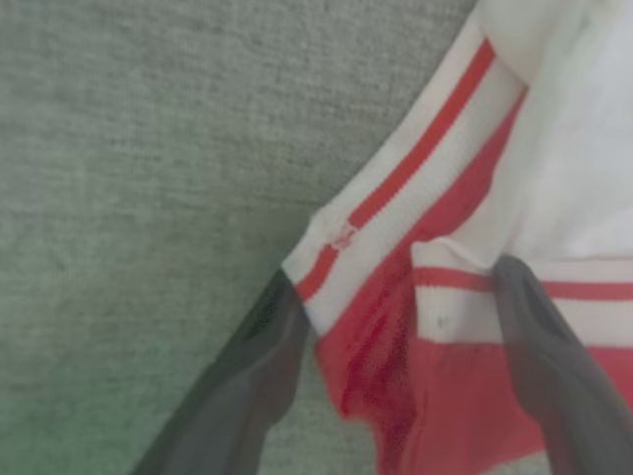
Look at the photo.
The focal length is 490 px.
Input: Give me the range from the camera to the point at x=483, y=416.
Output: 0.106 m.
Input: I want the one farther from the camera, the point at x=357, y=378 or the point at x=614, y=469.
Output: The point at x=357, y=378.
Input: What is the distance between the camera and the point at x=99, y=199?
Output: 0.089 m.
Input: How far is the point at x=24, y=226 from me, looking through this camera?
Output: 0.089 m.
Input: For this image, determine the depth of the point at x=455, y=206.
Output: 0.095 m.
